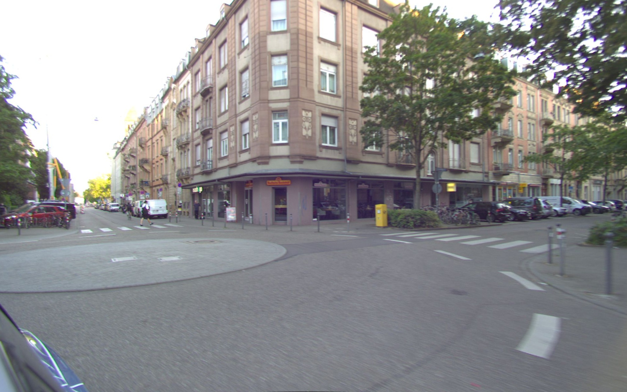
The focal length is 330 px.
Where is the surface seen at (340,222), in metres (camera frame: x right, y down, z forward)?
(2.14, 1.82, 21.95)

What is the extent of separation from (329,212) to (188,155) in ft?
60.8

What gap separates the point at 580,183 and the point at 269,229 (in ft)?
175

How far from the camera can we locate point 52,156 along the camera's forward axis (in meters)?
61.6

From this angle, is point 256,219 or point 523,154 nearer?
point 256,219

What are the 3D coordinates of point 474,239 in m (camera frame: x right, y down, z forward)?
(6.61, 1.72, 12.99)

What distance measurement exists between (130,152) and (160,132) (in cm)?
2424

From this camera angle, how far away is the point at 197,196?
1244 inches

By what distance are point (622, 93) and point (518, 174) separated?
2890 cm

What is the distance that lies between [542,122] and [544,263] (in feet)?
139

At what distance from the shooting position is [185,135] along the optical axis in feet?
115

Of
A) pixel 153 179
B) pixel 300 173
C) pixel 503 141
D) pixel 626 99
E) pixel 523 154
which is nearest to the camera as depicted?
pixel 626 99

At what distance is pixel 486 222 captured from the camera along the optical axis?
22190 millimetres

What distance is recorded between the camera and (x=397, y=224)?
18.2 metres

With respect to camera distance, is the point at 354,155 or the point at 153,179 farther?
the point at 153,179

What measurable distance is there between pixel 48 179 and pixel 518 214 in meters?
84.9

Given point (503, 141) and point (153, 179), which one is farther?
point (153, 179)

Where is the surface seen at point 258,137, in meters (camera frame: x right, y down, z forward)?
(-3.23, -3.57, 20.85)

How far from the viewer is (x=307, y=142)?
2052 centimetres

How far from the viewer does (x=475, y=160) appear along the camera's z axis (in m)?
32.8

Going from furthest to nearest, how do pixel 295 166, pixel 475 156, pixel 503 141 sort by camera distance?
pixel 503 141 → pixel 475 156 → pixel 295 166

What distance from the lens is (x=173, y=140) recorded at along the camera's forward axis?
3995 cm

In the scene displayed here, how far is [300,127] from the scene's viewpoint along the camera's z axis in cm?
2034
